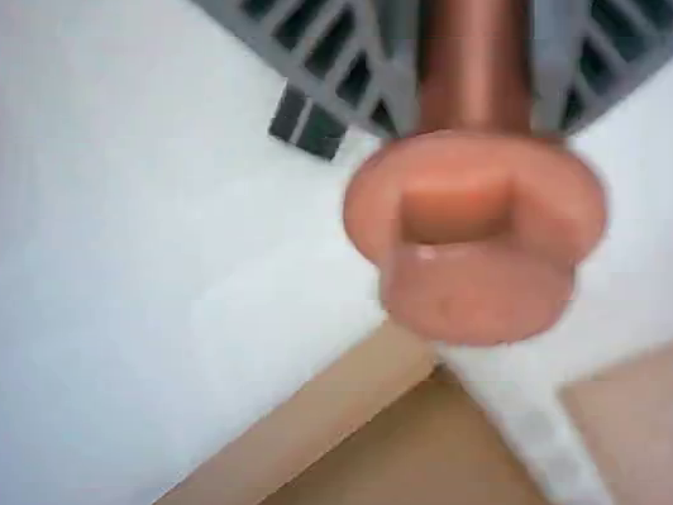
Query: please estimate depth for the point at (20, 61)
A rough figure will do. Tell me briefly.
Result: Roughly 0.34 m from the viewpoint.
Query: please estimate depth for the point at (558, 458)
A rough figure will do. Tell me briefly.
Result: Roughly 0.28 m from the viewpoint.
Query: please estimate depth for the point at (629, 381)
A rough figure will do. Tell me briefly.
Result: Roughly 0.28 m from the viewpoint.
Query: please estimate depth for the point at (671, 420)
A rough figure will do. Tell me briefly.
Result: Roughly 0.28 m from the viewpoint.
